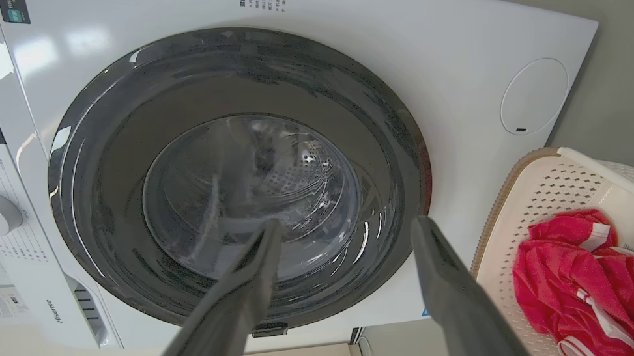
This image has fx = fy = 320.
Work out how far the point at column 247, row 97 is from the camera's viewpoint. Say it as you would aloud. thirty-eight centimetres
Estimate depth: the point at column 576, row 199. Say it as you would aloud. forty-three centimetres
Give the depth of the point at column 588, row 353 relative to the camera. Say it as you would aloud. thirty-seven centimetres
